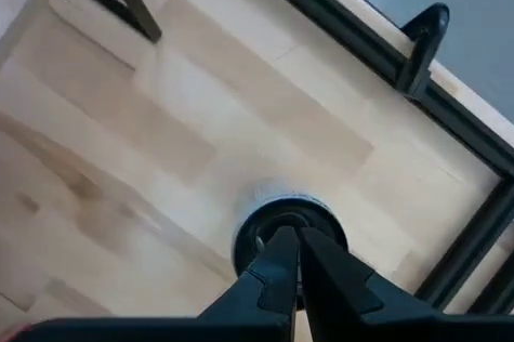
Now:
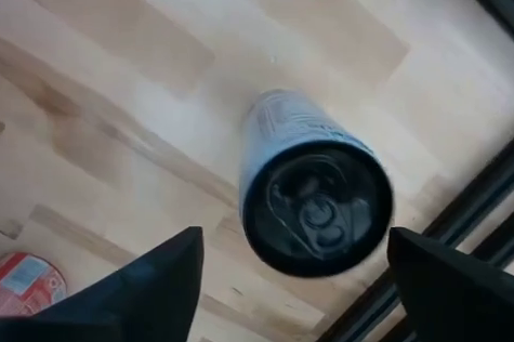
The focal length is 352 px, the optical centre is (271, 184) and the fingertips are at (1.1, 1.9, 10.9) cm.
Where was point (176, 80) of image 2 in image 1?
[185, 171]
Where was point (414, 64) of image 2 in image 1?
[381, 159]
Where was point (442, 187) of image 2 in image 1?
[419, 262]
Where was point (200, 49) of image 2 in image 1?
[206, 147]
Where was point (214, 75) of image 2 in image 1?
[216, 167]
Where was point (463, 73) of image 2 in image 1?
[421, 165]
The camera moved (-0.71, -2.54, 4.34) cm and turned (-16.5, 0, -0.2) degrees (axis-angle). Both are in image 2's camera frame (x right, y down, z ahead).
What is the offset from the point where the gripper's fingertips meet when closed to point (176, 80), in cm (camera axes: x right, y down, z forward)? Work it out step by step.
Match in image 1: (185, 171)
Lens distortion: small
Corrected for the turn = (185, 171) rotated by (16.5, 0, 0.2) degrees = (181, 65)
Shift in y = 65 - 80 = -15 px
Pixels from centre = 65 - 184 = -119 px
Depth = (focal length * move down - pixels from centre * move ahead) / shift = (352 * (-2.54) - (-119) * 4.34) / (-15) = (-894.08 - (-516.46)) / (-15) = -377.62 / (-15) = 25.2 cm
Right of the camera = (x - centre x) * depth / focal length = (176 - 271) * 25.2 / 352 = -6.8 cm
Down from the camera = (y - centre y) * depth / focal length = (80 - 184) * 25.2 / 352 = -7.4 cm
From the fingertips = (right, down, depth) - fingertips = (-6.8, -7.4, 25.2) - (1.1, 1.9, 10.9) = (-7.9, -9.3, 14.3) cm
Between the fingers? no
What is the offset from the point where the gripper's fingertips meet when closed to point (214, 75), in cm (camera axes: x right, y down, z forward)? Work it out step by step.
Match in image 1: (216, 167)
Lens distortion: small
Corrected for the turn = (216, 167) rotated by (16.5, 0, 0.2) degrees = (213, 61)
Shift in y = 61 - 75 = -14 px
Pixels from centre = 61 - 184 = -123 px
Depth = (focal length * move down - pixels from centre * move ahead) / shift = (352 * (-2.54) - (-123) * 4.34) / (-14) = (-894.08 - (-533.82)) / (-14) = -360.26 / (-14) = 25.7 cm
Right of the camera = (x - centre x) * depth / focal length = (214 - 271) * 25.7 / 352 = -4.2 cm
Down from the camera = (y - centre y) * depth / focal length = (75 - 184) * 25.7 / 352 = -8.0 cm
From the fingertips = (right, down, depth) - fingertips = (-4.2, -8.0, 25.7) - (1.1, 1.9, 10.9) = (-5.3, -9.9, 14.8) cm
Between the fingers? no
